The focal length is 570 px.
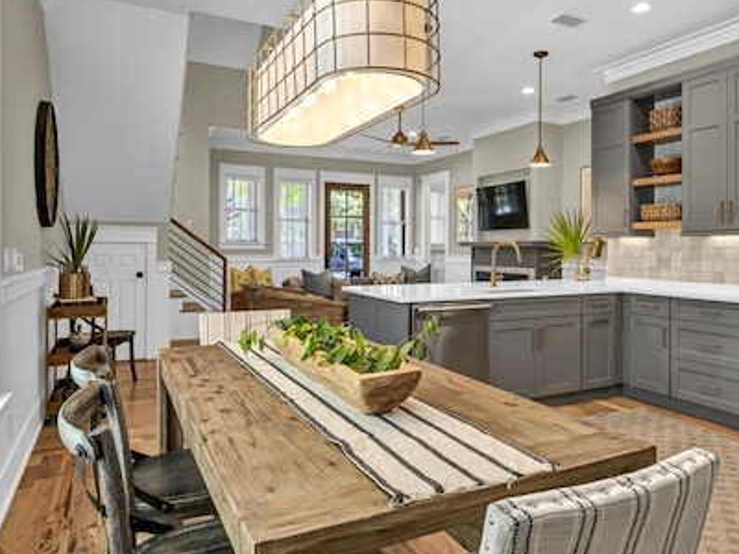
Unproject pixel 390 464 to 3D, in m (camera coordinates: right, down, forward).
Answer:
(0.05, 0.39, 1.22)

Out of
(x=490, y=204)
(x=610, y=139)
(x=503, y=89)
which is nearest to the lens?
(x=610, y=139)

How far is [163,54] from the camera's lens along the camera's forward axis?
4.46 metres

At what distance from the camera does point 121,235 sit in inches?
227

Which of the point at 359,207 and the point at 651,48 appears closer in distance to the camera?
the point at 651,48

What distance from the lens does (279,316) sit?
3.15m

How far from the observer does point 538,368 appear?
13.3 ft

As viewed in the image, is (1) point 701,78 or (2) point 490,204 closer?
(1) point 701,78

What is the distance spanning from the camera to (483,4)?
3893mm

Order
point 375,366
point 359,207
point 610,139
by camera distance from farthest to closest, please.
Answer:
1. point 359,207
2. point 610,139
3. point 375,366

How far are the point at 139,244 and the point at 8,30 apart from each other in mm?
3093

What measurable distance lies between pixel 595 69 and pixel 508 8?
1744mm

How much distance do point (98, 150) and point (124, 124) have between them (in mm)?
342

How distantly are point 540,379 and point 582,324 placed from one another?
550mm

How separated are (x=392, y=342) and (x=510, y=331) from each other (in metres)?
0.85

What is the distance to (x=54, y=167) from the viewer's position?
13.9ft

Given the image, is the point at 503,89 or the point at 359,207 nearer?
the point at 503,89

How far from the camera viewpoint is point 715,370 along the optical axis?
3648 millimetres

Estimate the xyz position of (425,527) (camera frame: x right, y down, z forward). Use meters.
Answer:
(0.11, 0.46, 1.08)

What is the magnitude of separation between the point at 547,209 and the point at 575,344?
3501 mm

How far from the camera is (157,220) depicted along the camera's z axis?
5745mm

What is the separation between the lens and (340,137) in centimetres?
216

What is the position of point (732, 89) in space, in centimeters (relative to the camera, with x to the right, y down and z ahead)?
(256, -132, 372)
